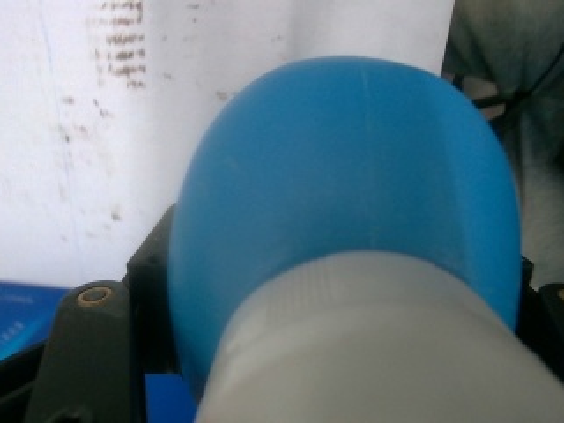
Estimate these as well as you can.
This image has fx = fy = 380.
Operator: How far from the camera would you say the spot at column 279, row 261 is?
Robot: 7.6 cm.
Operator: Depth check: which is nearer the camera, the spot at column 485, row 154 or the spot at column 563, row 136?
Robot: The spot at column 485, row 154.
Operator: Does the camera see the spot at column 462, row 166 from a shorter distance than the spot at column 549, row 171? Reply YES or NO.
Robot: YES.
